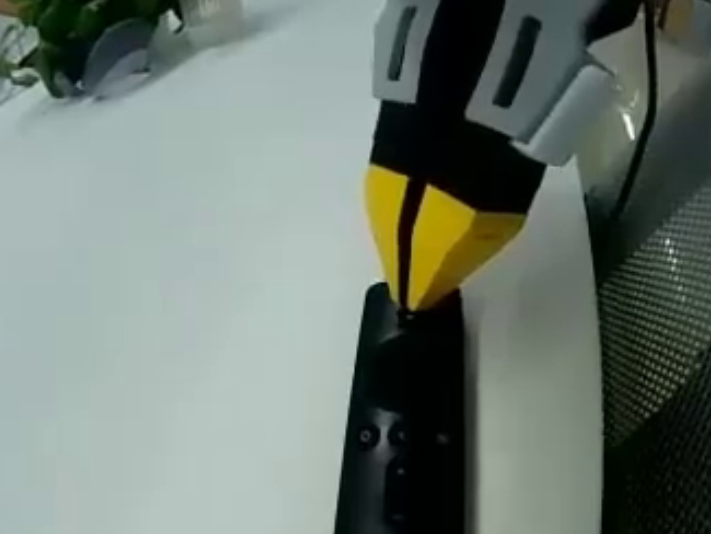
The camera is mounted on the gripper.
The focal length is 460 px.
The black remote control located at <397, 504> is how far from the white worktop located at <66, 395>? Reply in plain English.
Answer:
Approximately 15.6 cm.
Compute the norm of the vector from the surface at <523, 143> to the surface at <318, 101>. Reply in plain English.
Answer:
They're about 26.4 cm apart.
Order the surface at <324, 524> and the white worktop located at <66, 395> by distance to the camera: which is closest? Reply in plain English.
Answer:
The surface at <324, 524>, it seems.
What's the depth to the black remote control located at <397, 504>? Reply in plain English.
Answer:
12.0 cm, roughly.
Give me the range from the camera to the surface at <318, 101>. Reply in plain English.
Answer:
34.9 cm.
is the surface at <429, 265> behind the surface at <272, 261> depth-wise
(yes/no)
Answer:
no
